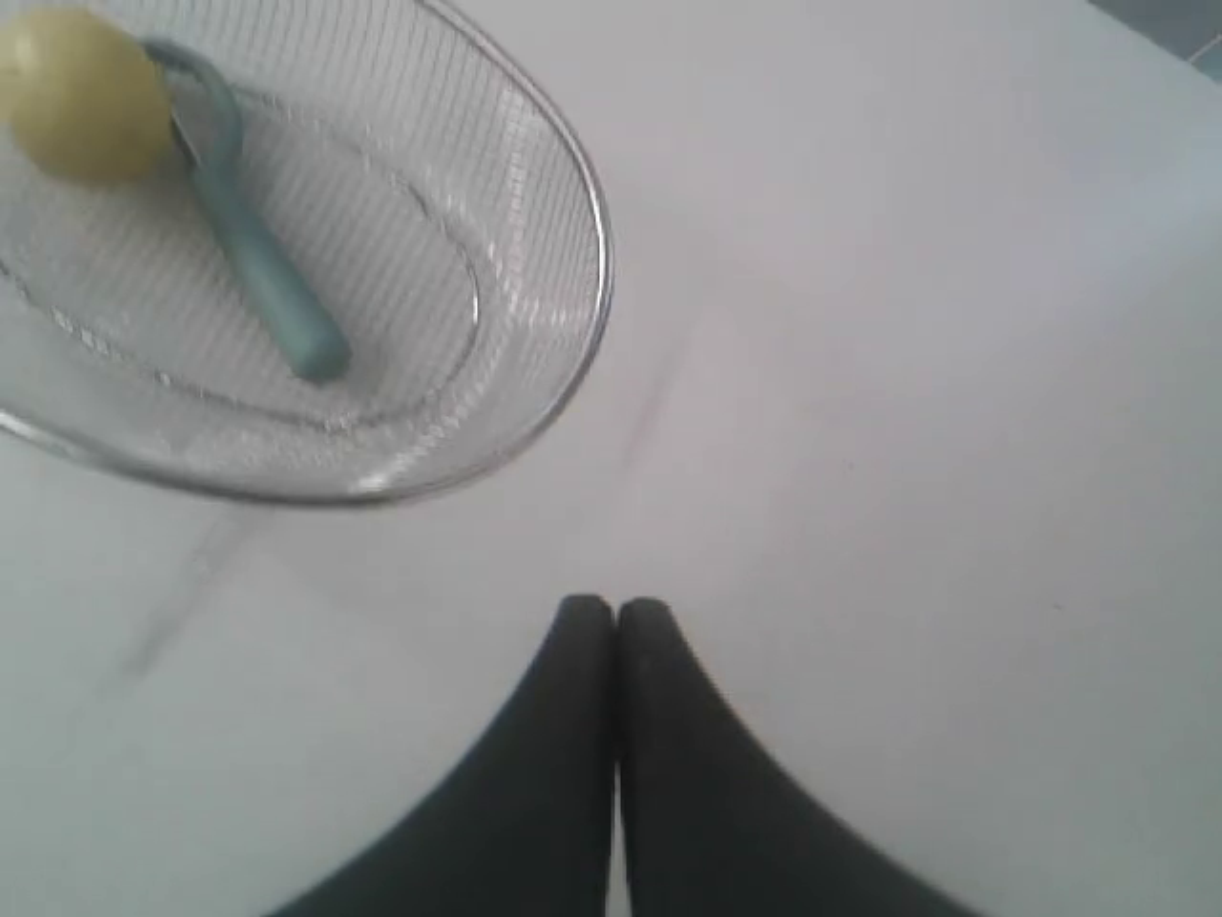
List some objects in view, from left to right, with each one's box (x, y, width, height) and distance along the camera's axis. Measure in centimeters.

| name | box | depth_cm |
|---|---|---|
| metal mesh basket | [0, 0, 611, 502] | 42.1 |
| yellow ball | [0, 8, 172, 175] | 35.1 |
| teal peeler | [143, 38, 208, 346] | 36.8 |

